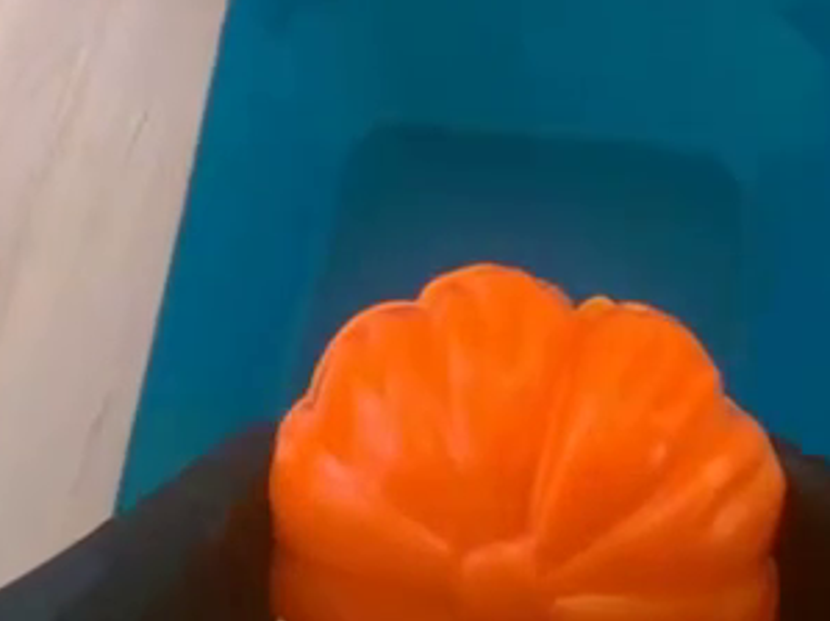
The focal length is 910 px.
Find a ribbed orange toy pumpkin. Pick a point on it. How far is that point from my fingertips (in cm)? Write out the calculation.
Where the fingertips would meet: at (485, 485), depth ≈ 10.9 cm
Ribbed orange toy pumpkin: at (528, 480), depth ≈ 8.4 cm
Forward = object depth − fingertip depth = 8.4 − 10.9 = -2.5 cm
Right of the fingertips ≈ 0.2 cm
Down from the fingertips ≈ -0.5 cm
Straight-line distance = √(forward² + right² + down²) = √((-2.5)² + 0.2² + (-0.5)²) = 2.6 cm
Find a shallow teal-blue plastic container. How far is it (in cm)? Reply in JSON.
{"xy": [578, 109], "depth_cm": 22.9}
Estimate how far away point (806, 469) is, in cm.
9.0
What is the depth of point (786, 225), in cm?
20.7
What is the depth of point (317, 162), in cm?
23.7
